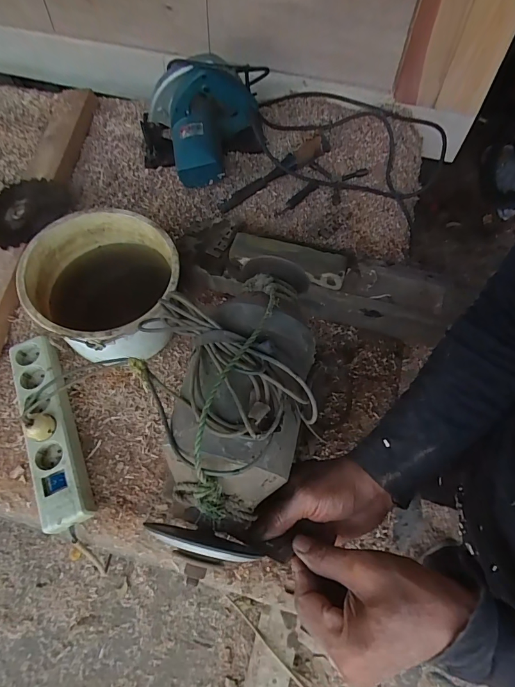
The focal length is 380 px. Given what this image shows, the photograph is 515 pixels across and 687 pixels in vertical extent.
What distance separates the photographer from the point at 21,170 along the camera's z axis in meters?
0.83

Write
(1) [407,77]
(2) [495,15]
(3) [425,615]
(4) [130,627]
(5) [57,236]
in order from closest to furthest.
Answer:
(3) [425,615]
(5) [57,236]
(2) [495,15]
(1) [407,77]
(4) [130,627]

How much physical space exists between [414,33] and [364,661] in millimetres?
939

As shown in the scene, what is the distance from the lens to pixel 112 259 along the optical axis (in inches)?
26.44

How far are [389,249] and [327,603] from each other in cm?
59.3

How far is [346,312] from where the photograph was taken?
0.61 metres

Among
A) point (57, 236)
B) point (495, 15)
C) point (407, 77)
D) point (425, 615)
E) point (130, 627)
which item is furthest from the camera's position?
point (130, 627)

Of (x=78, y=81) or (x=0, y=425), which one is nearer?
(x=0, y=425)

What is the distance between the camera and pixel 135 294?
2.464ft

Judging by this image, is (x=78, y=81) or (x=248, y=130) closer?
(x=248, y=130)

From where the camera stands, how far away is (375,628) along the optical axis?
0.27 meters

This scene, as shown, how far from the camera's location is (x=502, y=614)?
0.895 feet

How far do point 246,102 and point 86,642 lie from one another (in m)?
1.52

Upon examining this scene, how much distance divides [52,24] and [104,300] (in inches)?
32.39

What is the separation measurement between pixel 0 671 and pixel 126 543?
108.6cm

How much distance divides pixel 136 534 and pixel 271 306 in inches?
14.73

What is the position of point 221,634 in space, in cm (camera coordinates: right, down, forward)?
(-10.8, 86.5, 113.0)

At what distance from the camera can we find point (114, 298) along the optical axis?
75.2cm

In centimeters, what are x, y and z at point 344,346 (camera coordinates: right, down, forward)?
(14.3, 0.5, 62.9)

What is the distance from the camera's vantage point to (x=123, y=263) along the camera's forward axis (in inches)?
26.85

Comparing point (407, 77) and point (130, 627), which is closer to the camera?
point (407, 77)

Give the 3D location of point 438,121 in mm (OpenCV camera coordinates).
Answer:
(381, -468, 802)

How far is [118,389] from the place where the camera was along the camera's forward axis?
0.61m
